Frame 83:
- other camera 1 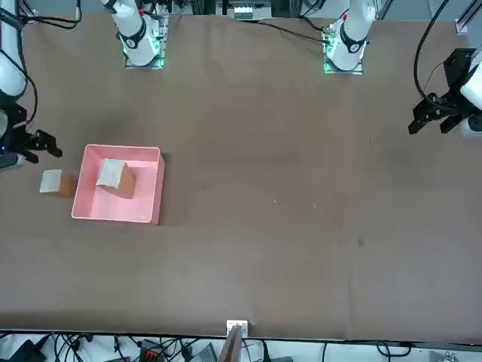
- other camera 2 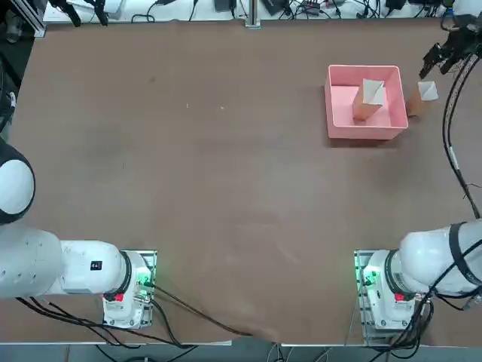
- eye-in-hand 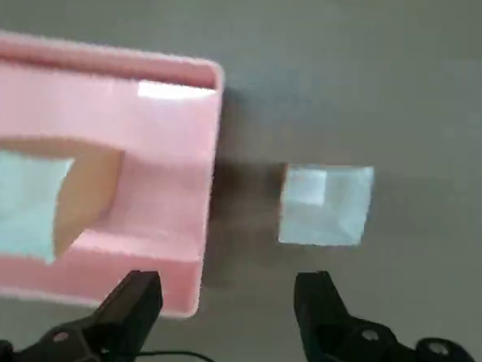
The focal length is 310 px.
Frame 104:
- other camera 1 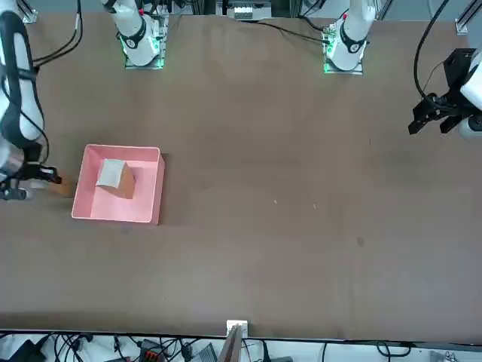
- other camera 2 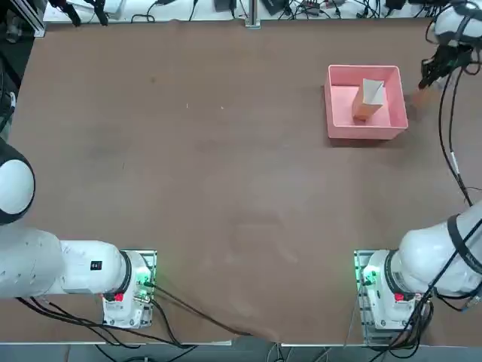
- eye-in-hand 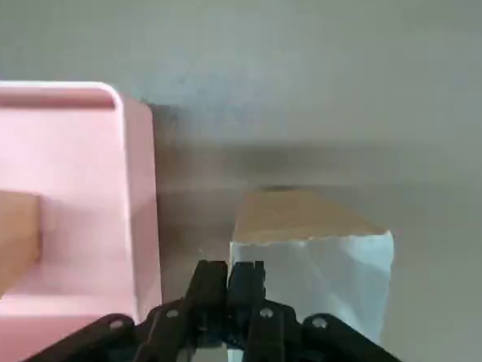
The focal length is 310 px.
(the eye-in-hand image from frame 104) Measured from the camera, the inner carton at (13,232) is 26.9 cm away.
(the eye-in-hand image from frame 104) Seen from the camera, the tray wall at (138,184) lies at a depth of 23.7 cm.
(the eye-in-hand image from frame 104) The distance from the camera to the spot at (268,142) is 30.0 cm.
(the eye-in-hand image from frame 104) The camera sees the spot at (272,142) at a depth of 30.0 cm.
